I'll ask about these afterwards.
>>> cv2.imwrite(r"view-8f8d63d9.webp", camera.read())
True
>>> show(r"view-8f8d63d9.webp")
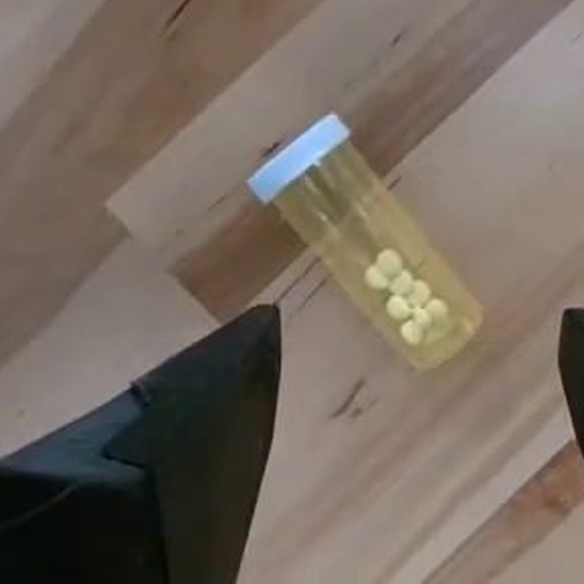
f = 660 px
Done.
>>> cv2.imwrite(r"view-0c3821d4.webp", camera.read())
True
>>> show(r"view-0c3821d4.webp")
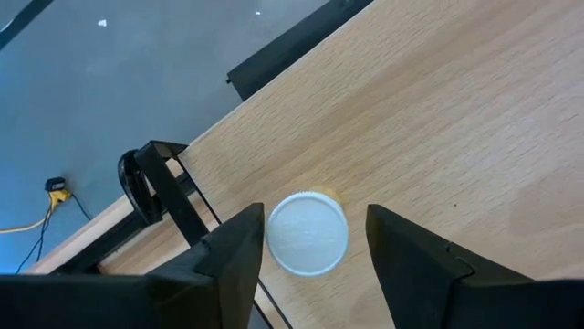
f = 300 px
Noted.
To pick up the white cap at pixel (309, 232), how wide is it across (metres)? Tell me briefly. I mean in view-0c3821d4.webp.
Something like 0.024 meters.
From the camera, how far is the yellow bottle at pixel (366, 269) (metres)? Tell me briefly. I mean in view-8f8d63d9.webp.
Around 0.169 meters.
